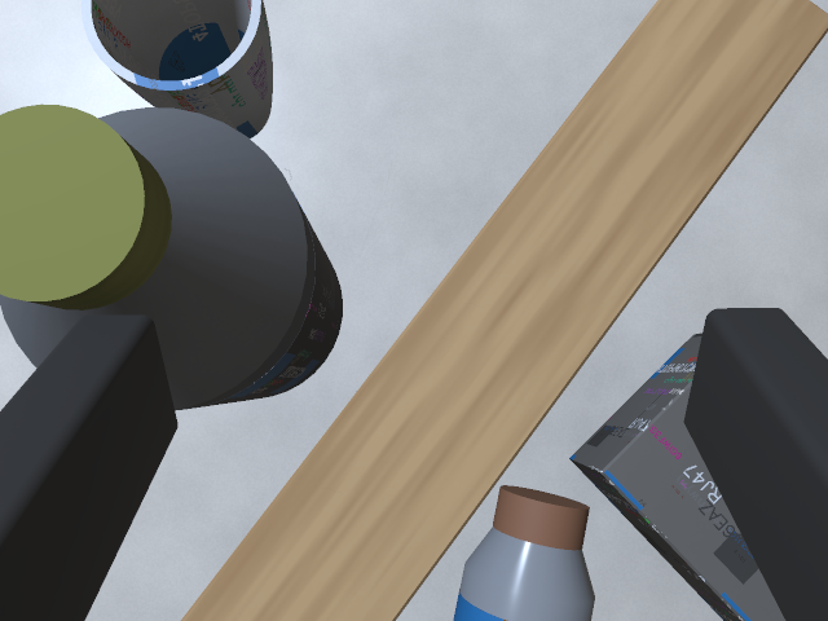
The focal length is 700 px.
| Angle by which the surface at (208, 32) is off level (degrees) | 80 deg |
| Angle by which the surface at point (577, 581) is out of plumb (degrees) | 44 deg |
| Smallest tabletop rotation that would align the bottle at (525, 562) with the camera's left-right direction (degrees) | 78 deg |
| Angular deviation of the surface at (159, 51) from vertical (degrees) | 9 deg |
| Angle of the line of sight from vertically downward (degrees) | 6 deg |
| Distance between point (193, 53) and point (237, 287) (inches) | 6.0 in |
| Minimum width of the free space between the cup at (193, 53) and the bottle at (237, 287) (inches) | 0.8 in |
